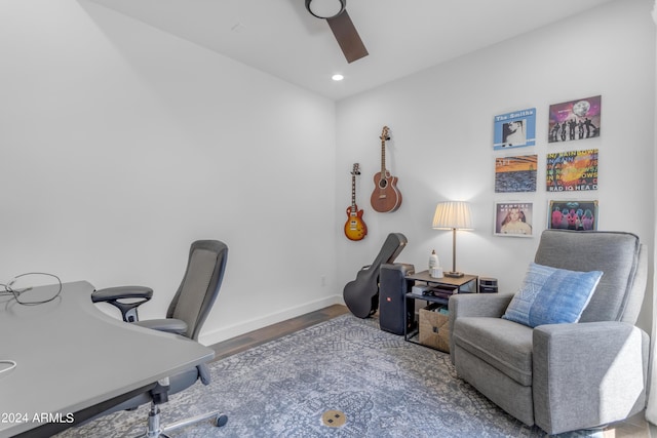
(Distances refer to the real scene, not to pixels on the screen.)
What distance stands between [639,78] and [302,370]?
297 centimetres

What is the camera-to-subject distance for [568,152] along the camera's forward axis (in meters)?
2.36

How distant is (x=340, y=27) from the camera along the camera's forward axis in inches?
82.9

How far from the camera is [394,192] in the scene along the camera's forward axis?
11.0 feet

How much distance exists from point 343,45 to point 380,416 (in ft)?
7.61

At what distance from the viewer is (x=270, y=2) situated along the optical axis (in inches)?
84.7

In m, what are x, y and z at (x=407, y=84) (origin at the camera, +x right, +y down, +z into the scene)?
(0.81, -1.39, 3.33)

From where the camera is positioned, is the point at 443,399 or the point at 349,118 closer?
the point at 443,399

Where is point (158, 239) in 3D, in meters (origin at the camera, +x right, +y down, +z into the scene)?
(-1.31, 0.16, 2.49)

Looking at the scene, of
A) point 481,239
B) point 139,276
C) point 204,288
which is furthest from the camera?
point 481,239

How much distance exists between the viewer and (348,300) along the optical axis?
3463mm

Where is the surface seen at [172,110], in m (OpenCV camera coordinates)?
(-1.23, -0.86, 2.56)

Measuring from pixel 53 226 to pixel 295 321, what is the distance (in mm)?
2153

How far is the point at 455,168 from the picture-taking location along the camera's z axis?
3.01m

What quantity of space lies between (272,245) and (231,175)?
812 millimetres

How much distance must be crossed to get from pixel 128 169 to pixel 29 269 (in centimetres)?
84

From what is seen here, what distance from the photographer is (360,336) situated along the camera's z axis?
2.86 metres

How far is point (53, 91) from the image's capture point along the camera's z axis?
2.02 m

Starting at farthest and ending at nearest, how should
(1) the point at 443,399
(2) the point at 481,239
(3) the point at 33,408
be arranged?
(2) the point at 481,239, (1) the point at 443,399, (3) the point at 33,408

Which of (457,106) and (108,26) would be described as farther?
(457,106)

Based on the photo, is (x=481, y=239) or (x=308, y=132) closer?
(x=481, y=239)

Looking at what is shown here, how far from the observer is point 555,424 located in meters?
1.52

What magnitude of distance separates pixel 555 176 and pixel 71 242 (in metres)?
3.40
